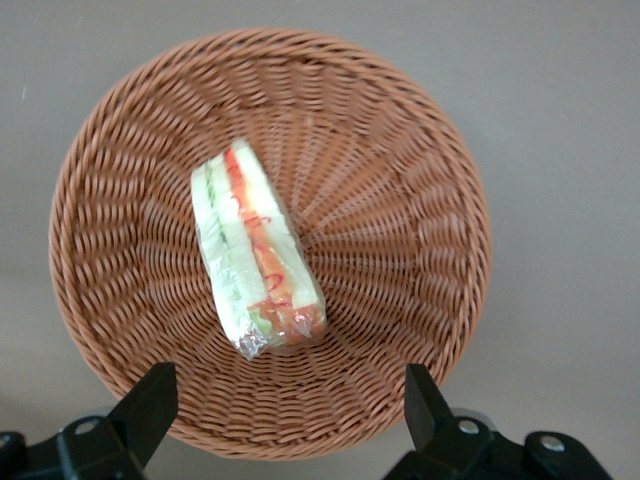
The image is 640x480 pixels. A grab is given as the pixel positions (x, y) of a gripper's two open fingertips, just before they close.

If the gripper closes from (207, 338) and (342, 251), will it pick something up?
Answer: Yes

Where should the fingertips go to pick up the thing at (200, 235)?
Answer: [[195, 311], [326, 232]]

